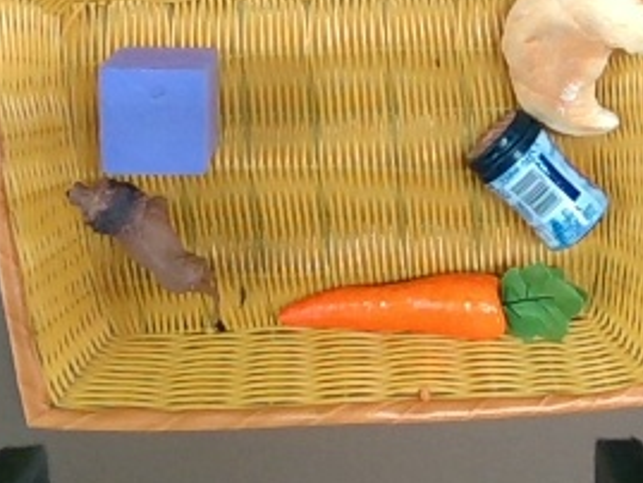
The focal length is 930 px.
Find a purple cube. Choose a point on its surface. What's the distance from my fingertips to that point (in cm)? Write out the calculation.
Where the fingertips would meet: pixel (327, 455), depth ~ 16.4 cm
Purple cube: pixel (156, 89), depth ~ 51.2 cm
Forward = object depth - fingertip depth = 51.2 - 16.4 = 34.8 cm
Right of the fingertips ~ -11.7 cm
Down from the fingertips ~ -7.6 cm
Straight-line distance = sqrt(forward**2 + right**2 + down**2) = sqrt(34.8**2 + (-11.7)**2 + (-7.6)**2) = 37.5 cm
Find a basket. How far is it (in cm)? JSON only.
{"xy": [352, 37], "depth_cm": 57.0}
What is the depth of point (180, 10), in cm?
56.4
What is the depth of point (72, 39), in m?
0.56
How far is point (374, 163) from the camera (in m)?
0.58
